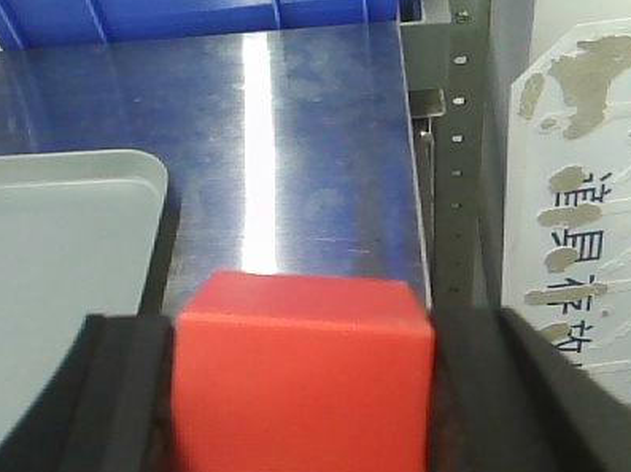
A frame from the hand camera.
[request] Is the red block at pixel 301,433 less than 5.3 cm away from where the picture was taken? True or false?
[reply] False.
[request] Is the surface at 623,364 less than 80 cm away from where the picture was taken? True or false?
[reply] False.
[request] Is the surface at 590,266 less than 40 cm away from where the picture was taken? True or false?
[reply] False.
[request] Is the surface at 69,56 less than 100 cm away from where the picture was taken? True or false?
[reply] True.
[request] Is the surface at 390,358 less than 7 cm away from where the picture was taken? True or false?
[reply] False.
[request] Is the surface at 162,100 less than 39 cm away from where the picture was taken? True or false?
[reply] False.
